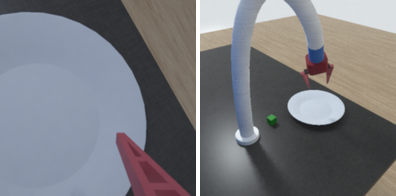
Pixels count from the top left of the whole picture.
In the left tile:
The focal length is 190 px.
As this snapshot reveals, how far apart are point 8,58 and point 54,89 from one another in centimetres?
6.5

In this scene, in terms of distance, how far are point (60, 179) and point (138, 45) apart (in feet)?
0.700

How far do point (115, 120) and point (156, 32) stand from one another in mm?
1299

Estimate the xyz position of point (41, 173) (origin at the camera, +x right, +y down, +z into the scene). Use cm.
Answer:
(-6.8, 8.9, 21.9)

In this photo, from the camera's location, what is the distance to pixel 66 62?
9.44 inches

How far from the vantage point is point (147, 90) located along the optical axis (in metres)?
0.281

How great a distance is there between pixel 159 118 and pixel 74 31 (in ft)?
0.560

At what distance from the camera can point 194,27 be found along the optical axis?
4.931 ft

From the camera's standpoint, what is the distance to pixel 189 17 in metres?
1.497

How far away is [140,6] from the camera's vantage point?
1.368 metres

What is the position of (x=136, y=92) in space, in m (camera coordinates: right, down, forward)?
(0.049, -0.007, 0.248)

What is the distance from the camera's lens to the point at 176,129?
290mm

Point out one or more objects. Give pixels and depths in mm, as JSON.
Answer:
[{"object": "plate", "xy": [27, 109], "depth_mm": 221}]

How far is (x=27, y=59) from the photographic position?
0.739ft

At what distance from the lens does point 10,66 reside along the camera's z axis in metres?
0.219
